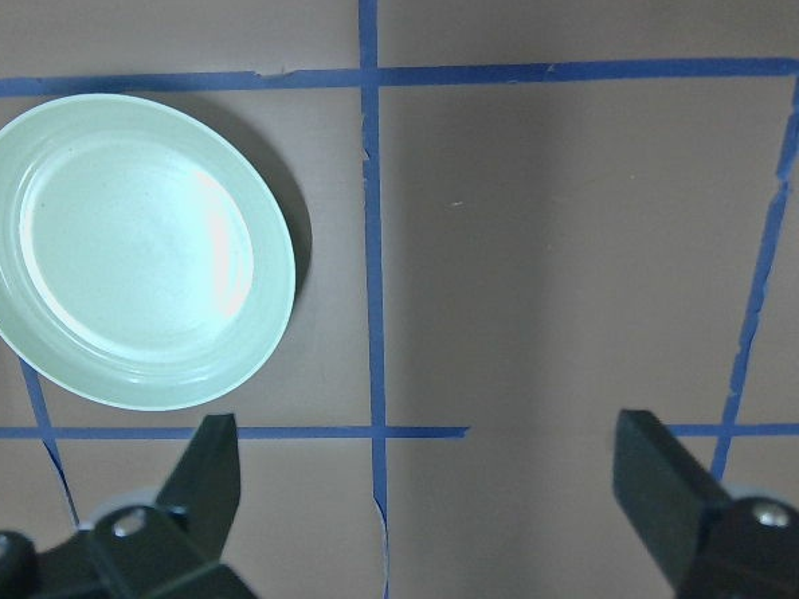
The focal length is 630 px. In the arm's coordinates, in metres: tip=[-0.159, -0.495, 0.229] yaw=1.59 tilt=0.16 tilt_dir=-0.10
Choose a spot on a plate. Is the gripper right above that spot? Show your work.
Plate: at (125, 242)
Going straight down, the gripper lands at: (414, 201)
Offset right in the image ≈ -0.175 m
Offset up in the image ≈ -0.023 m
Image right, in the arm's axes = (cos(yaw), sin(yaw)) = (cos(1.59), sin(1.59)) = (-0.019, 1.000)
Image up, in the arm's axes = (-sin(yaw), cos(yaw)) = (-1.000, -0.019)
Move = offset right × image right + offset up × image up = -0.175 × (-0.019, 1.000) + (-0.023) × (-1.000, -0.019) = (0.026, -0.175) m
Target = tip + move = (-0.159, -0.495) + (0.026, -0.175) = (-0.133, -0.670) m
Distance to move = √(0.026² + (-0.175)²) = 0.177 m
Lined up (within 0.02 m)? 0.177 ≥ 0.02, so no
